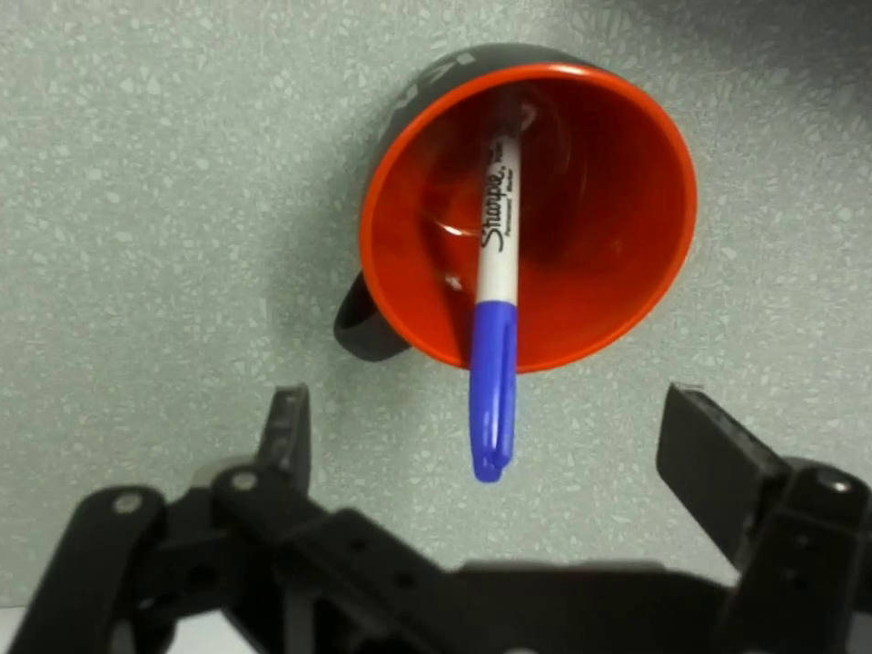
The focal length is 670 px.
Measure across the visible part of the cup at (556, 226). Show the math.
Real size ≈ 8.7 cm
Edges: (368, 183), (685, 256)
Apparent size = √((685 - 368)² + (256 - 183)²) = 325 px
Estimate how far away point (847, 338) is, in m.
0.286
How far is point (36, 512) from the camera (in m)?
0.360
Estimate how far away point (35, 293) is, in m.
0.290
